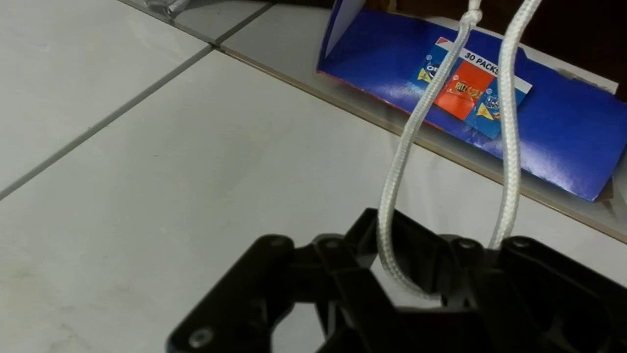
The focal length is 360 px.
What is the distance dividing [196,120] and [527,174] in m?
0.276

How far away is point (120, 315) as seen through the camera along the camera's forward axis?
0.649 feet

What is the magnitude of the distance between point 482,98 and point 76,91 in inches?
12.81

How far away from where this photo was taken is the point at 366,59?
12.06 inches

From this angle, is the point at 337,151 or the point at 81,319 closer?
the point at 81,319

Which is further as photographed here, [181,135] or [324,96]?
[324,96]

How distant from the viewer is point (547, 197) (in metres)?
0.288

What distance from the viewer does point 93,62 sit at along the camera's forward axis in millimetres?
313

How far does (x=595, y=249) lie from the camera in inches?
10.36

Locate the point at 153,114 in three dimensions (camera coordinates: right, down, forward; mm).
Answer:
(-129, -51, 286)

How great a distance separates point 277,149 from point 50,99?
182 mm

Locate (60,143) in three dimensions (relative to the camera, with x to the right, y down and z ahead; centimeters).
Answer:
(-18.3, -2.6, 26.0)

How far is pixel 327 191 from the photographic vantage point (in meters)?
0.265

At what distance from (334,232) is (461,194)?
109 mm

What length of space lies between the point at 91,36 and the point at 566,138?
41.2 centimetres

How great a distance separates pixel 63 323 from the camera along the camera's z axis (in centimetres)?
19.2

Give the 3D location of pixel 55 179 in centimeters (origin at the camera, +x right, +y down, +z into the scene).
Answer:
(-17.5, 0.1, 24.2)

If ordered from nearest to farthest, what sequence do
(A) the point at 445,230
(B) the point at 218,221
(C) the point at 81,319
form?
(C) the point at 81,319, (B) the point at 218,221, (A) the point at 445,230

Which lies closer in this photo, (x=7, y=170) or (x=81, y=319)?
(x=81, y=319)

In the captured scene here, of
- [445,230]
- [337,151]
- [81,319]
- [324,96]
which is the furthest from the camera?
[324,96]

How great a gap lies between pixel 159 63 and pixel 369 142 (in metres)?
0.200

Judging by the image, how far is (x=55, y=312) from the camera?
0.195 m

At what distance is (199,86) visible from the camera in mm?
312
